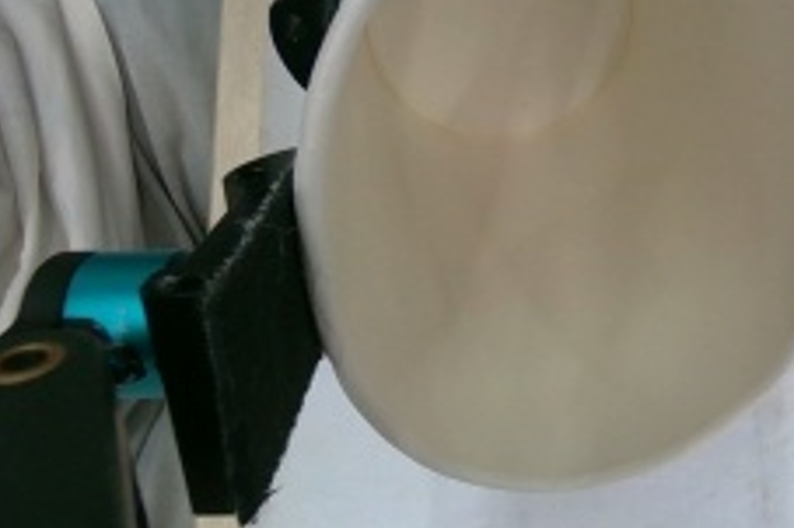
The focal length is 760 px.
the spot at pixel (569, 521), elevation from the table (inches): 0
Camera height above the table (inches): 9
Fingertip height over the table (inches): 4
